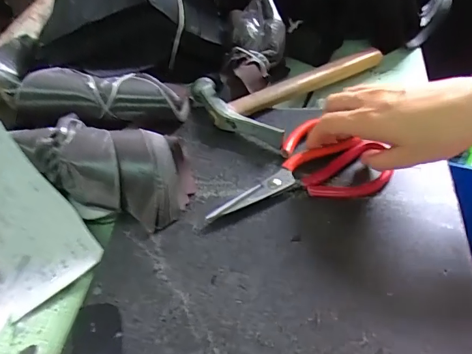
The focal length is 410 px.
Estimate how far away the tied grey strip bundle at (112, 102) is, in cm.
45.2
